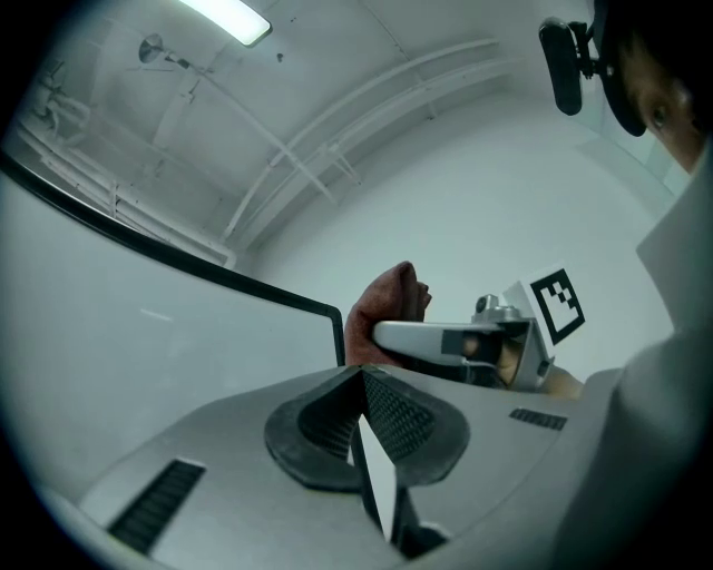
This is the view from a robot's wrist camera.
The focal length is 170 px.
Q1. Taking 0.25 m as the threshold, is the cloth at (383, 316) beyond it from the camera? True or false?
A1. False

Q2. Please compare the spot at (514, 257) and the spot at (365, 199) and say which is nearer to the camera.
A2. spot at (514, 257)

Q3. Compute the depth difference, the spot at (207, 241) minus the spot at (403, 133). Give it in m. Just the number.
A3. -0.23

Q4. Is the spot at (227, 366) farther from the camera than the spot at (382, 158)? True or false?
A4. False

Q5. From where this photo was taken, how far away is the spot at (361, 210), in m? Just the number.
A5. 1.25

